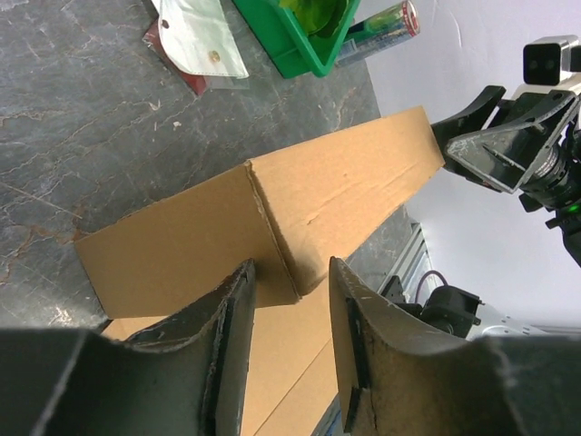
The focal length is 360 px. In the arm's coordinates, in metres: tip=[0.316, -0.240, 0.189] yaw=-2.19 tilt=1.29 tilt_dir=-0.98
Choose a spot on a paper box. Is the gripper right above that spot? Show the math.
Paper box: pixel (303, 203)
Spot straight below the gripper: (290, 265)
Offset right in the picture ~ 0.007 m
Offset up in the picture ~ 0.028 m
Picture right, in the arm's axes = (cos(yaw), sin(yaw)) = (cos(-2.19), sin(-2.19)) = (-0.580, -0.814)
Picture up, in the arm's axes = (-sin(yaw), cos(yaw)) = (0.814, -0.580)
Move = offset right * picture right + offset up * picture up = 0.007 * (-0.580, -0.814) + 0.028 * (0.814, -0.580) = (0.019, -0.022) m
Target = tip + move = (0.316, -0.240) + (0.019, -0.022) = (0.335, -0.262) m
Distance to move = sqrt(0.019**2 + (-0.022)**2) = 0.029 m
Lined up (within 0.02 m)? 0.029 >= 0.02, so no
